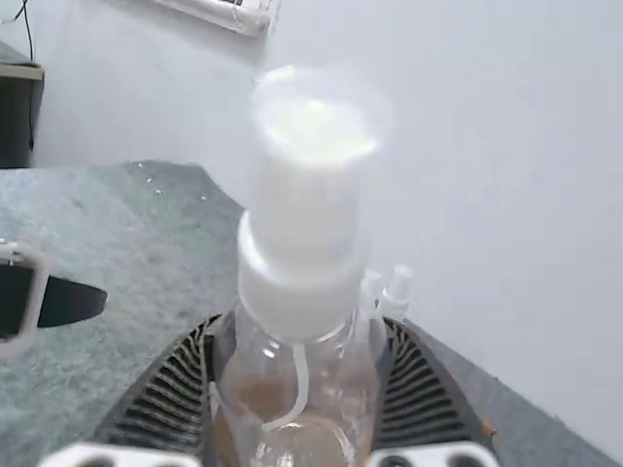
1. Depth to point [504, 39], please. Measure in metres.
0.472 metres
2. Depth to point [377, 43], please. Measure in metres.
0.564 metres
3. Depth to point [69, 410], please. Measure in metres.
0.327 metres
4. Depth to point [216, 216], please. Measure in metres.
0.645 metres
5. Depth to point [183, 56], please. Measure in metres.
0.784 metres
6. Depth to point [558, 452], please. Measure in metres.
0.450 metres
